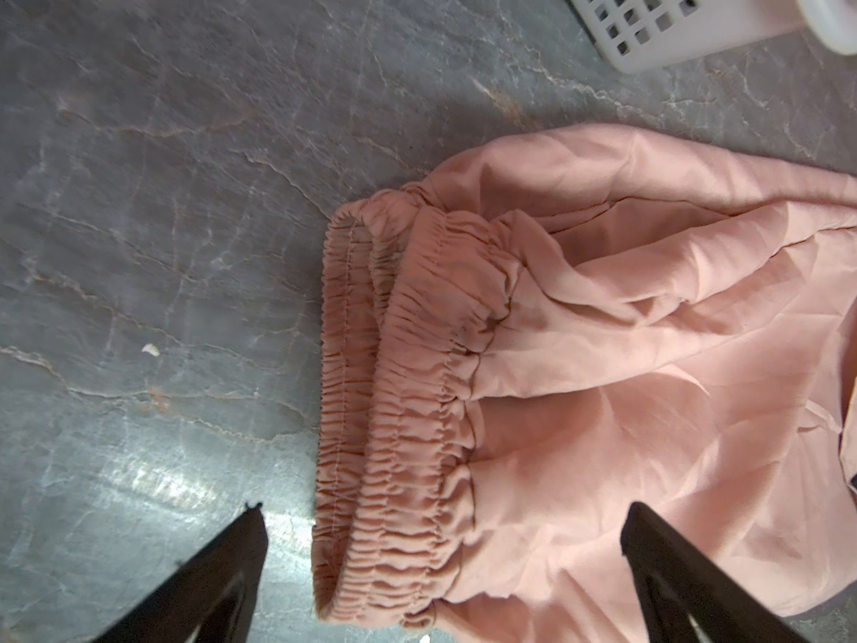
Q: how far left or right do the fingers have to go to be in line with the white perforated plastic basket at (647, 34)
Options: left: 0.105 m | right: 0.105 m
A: right: 0.105 m
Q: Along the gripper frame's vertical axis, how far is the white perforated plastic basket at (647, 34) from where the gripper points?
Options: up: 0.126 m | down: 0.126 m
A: up: 0.126 m
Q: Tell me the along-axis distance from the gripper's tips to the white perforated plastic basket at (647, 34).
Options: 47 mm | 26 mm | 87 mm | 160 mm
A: 160 mm
